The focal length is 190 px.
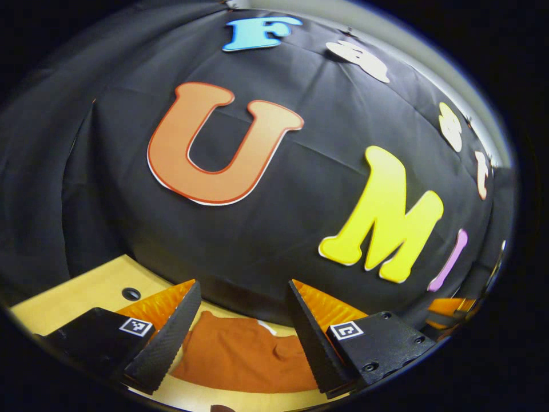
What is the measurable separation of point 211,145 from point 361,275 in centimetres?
46.0

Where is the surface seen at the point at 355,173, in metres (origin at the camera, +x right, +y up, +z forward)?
(0.165, 0.073, 0.337)

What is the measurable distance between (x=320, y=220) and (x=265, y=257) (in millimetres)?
136

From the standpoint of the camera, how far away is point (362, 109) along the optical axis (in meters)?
0.328

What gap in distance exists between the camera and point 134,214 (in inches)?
12.68

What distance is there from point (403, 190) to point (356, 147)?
165 mm

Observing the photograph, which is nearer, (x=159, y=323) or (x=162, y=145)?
(x=159, y=323)

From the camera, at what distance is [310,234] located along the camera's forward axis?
0.346 m

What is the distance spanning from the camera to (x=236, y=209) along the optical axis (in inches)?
12.85

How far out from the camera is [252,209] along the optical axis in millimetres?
330

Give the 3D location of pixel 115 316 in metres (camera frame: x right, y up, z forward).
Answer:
(-0.078, -0.064, 0.048)

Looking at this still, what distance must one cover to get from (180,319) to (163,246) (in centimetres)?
32.5

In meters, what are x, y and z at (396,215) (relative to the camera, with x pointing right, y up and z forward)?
(0.288, -0.022, 0.362)

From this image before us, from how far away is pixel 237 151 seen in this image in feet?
1.032

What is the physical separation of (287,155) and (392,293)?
1.711ft

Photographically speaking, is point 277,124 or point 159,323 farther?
point 277,124

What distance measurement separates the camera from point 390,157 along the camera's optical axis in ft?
1.119

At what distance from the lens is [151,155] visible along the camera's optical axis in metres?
0.294

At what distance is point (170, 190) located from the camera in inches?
12.12

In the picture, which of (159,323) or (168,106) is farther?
(168,106)

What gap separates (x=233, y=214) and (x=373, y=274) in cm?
37.5
